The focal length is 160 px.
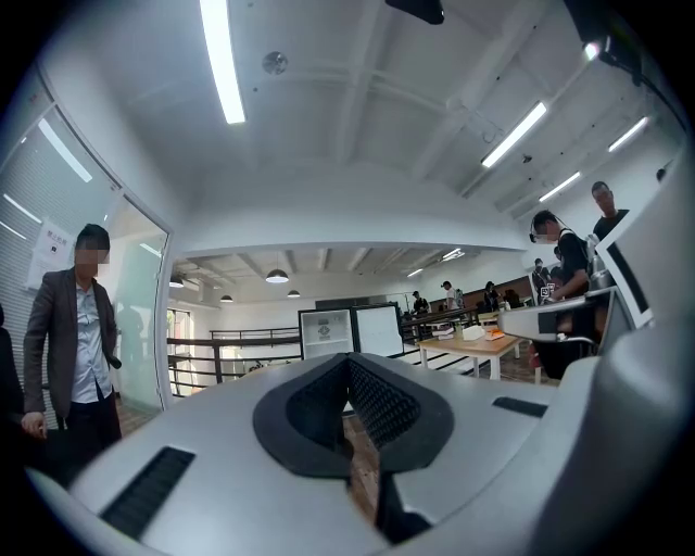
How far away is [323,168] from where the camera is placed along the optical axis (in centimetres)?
241.7

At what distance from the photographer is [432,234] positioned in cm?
247.1

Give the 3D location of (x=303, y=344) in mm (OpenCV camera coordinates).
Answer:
(-291, 501, 1081)

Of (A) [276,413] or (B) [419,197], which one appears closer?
(A) [276,413]

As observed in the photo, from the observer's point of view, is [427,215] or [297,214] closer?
[297,214]

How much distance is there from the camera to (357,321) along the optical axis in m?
1.166

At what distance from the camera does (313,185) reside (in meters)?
2.283

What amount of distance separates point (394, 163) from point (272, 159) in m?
2.173

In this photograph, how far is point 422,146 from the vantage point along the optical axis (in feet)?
7.550

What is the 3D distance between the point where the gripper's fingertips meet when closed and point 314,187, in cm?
259.4

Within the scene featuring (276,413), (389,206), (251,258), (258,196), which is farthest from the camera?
(251,258)

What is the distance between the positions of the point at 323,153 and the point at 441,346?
3127mm

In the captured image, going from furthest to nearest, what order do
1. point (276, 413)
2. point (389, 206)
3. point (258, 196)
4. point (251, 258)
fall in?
point (251, 258)
point (389, 206)
point (258, 196)
point (276, 413)

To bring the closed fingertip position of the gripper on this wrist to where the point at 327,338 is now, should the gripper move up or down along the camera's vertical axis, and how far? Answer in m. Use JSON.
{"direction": "down", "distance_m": 0.493}

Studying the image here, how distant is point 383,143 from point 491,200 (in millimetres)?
3377

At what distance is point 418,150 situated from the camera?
7.866ft

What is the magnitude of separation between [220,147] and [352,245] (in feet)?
8.196

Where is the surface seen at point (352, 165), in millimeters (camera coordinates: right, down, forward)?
(131, -1891, 2564)

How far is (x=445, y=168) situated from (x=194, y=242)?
4.469 m

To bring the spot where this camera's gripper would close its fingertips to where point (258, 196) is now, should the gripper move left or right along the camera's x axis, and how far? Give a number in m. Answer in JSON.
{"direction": "left", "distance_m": 1.242}

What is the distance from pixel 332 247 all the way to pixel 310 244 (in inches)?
12.39

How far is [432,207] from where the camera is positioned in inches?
104.45

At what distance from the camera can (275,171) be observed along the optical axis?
2.238 m

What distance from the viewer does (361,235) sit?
2181 millimetres

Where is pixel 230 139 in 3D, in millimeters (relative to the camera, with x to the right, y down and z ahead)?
(-1637, -1928, 1666)

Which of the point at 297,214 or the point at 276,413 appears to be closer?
the point at 276,413

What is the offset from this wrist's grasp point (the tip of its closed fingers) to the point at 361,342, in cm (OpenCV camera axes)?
(10.9, 44.7, 102.0)
